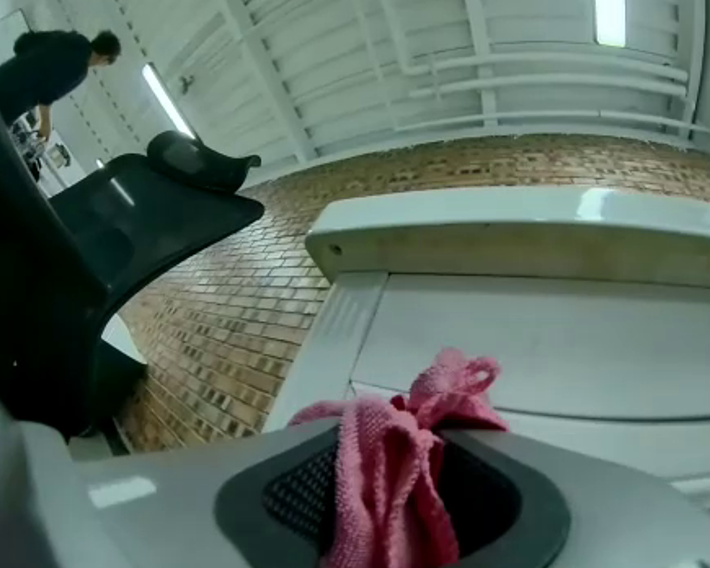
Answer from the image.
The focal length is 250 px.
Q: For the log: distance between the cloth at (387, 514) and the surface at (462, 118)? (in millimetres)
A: 2169
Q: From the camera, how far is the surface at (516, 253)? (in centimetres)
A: 13.6
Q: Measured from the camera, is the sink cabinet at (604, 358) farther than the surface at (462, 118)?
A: no
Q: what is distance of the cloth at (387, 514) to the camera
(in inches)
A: 2.5
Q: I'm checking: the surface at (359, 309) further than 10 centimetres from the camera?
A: yes
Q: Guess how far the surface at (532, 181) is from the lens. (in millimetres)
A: 920
